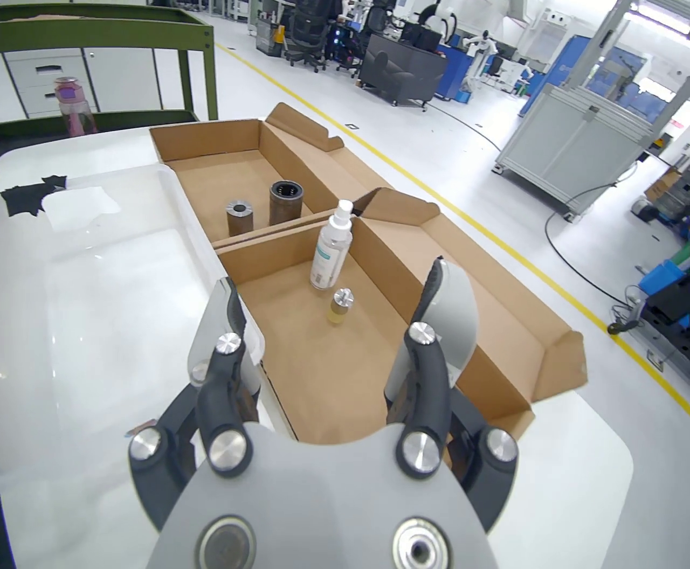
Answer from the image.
Q: How far does the camera sit from the pink bottle near (74, 106)? Reply in plain English.
A: Around 0.63 metres.
Q: Which of these is closer to the viewer: the metal-framed enclosure near (572, 134) or the black cabinet near (401, 64)? Reply in plain English.
A: The nearer one is the metal-framed enclosure.
Q: Next: the spot at (545, 91) or the spot at (251, 33), which is closer to the camera? Reply in plain English.
A: The spot at (545, 91), by the look of it.
